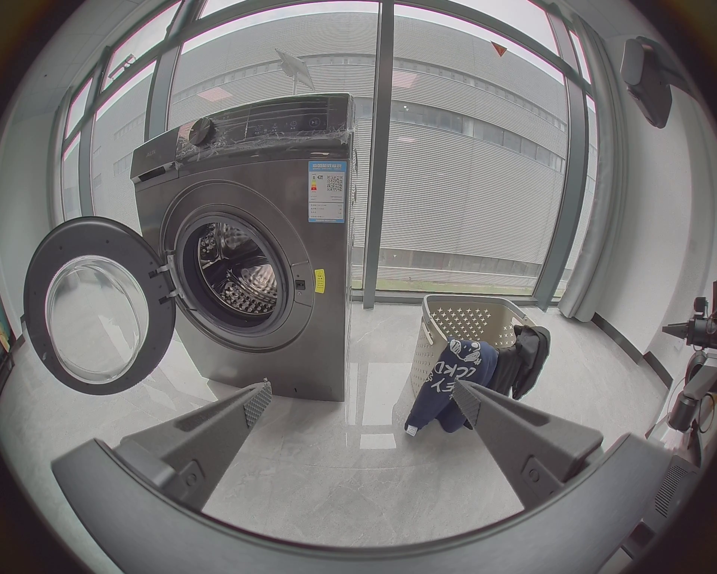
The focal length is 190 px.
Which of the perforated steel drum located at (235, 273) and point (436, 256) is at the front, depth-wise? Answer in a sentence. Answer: The perforated steel drum located at (235, 273) sits closer.
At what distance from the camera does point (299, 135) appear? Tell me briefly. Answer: Close to 10.5 inches.
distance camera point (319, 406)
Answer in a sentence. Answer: It's about 23.9 inches away.
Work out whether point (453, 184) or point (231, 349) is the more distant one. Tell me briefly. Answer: Point (453, 184), I'd say.
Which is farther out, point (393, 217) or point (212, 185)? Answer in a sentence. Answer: I think point (393, 217).
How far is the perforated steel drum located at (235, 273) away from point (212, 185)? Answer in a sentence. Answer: The distance is about 11.3 inches.
